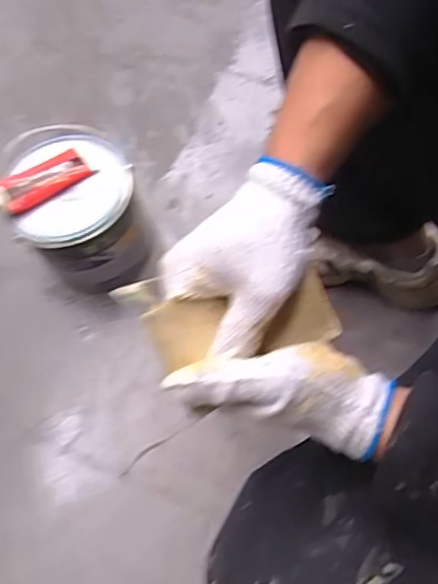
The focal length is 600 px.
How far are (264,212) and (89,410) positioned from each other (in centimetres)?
50.7

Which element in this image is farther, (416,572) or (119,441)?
(119,441)

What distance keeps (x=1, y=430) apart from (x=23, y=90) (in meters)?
0.528

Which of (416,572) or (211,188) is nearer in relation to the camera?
(416,572)

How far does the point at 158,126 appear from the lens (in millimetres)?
957

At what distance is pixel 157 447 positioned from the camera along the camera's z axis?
2.525ft

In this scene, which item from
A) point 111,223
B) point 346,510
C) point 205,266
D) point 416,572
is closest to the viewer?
point 205,266

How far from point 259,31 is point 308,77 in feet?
2.109

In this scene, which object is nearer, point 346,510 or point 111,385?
point 346,510

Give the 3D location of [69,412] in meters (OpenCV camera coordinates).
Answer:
(-0.188, 0.152, 0.804)

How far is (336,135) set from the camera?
15.07 inches

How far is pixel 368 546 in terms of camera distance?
0.440 meters

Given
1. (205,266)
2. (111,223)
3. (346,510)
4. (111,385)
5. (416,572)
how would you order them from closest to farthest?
(205,266), (416,572), (346,510), (111,223), (111,385)

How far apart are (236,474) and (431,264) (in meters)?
0.350

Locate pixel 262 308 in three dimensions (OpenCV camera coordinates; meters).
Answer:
(0.027, 0.009, 0.361)

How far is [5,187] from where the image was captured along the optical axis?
722 mm

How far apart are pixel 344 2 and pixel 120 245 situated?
1.540ft

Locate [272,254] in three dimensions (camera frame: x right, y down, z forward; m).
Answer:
(0.034, -0.024, 0.368)

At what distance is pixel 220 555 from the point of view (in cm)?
52.2

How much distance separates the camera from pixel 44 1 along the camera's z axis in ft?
3.432

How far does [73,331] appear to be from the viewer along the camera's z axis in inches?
32.94

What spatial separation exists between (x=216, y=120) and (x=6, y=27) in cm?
41.7

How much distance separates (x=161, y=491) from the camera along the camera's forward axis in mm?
756
